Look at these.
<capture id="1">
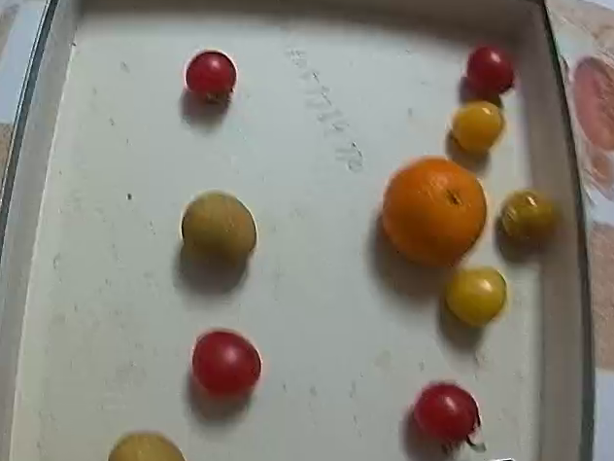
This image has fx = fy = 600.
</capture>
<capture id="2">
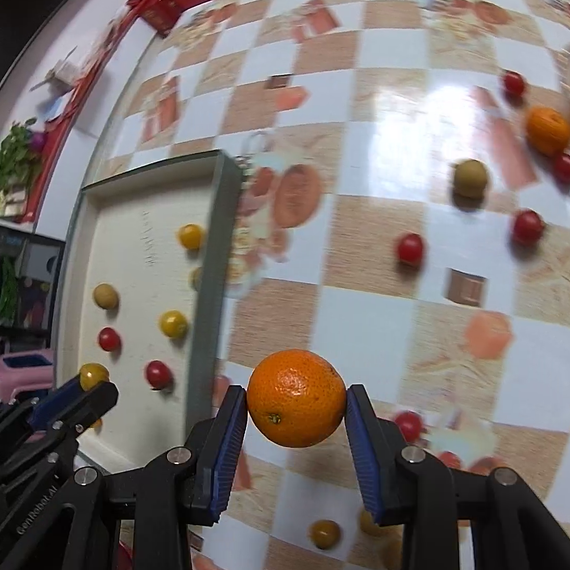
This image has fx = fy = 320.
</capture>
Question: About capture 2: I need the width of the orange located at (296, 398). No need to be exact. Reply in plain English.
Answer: Width-wise, the orange located at (296, 398) comes in at 0.04 m.

